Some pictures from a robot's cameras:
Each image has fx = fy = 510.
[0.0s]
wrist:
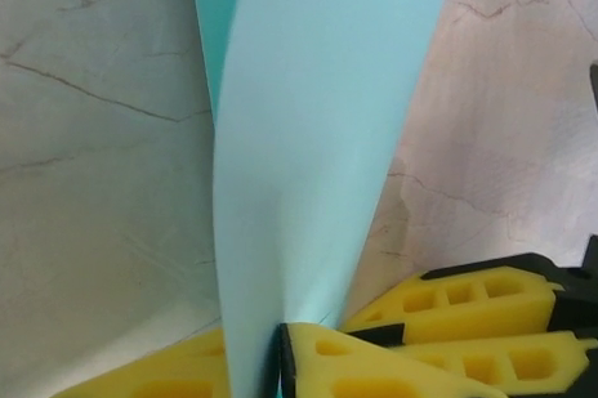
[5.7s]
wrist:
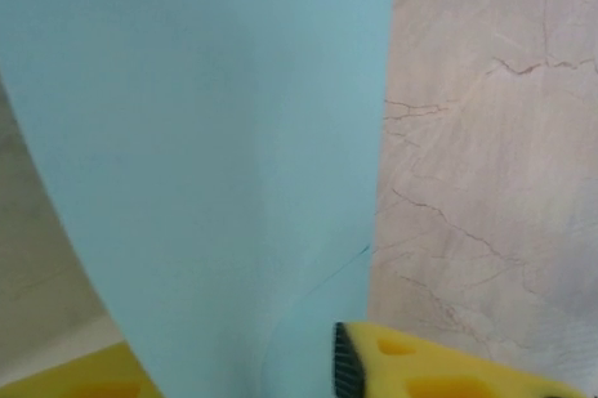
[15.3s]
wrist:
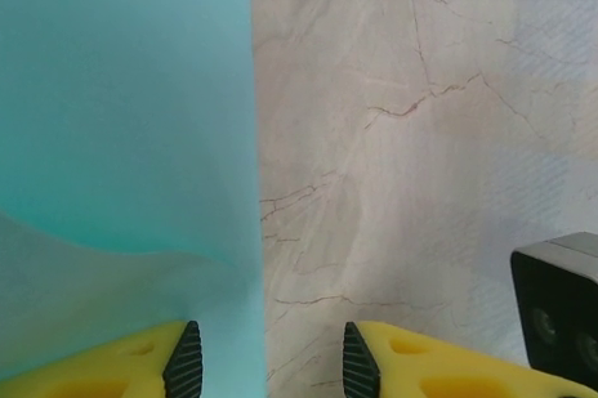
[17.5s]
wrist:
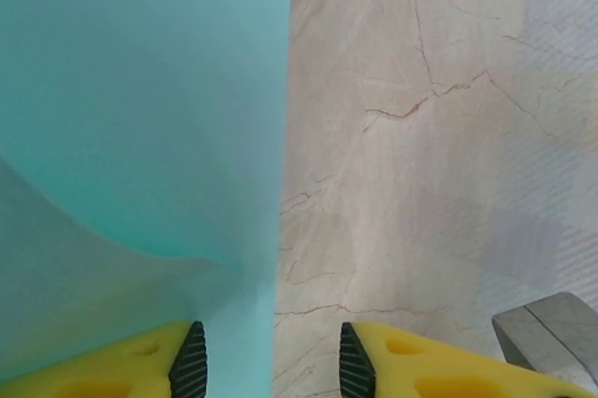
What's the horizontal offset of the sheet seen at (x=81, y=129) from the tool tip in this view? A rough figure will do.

3 cm left

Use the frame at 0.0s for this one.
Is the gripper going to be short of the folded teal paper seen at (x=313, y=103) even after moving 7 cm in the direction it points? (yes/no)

no

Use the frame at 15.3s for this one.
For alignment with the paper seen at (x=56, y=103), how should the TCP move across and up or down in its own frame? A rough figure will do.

3 cm left / 5 cm up

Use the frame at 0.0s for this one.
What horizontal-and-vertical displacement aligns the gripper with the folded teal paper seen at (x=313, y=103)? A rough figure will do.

1 cm right / 4 cm up

